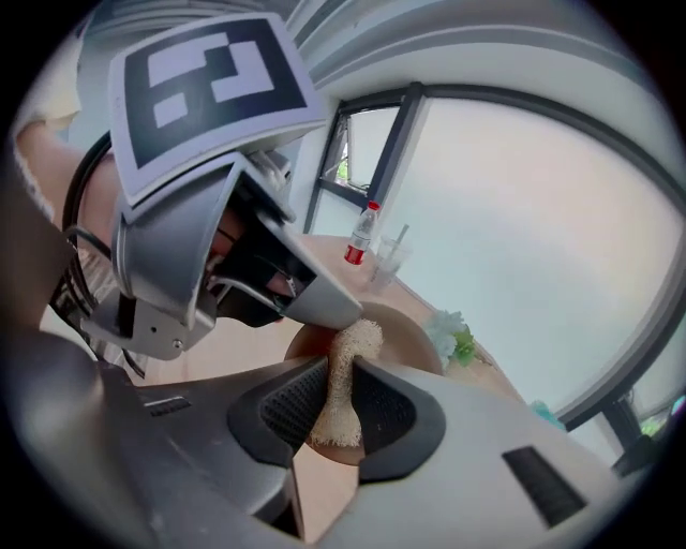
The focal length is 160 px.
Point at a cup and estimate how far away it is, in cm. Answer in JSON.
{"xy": [391, 254], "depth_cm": 37.9}
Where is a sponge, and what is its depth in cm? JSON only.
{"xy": [362, 342], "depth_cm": 11.3}
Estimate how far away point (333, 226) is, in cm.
143.5
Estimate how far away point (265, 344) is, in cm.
23.5
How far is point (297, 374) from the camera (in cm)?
7.4
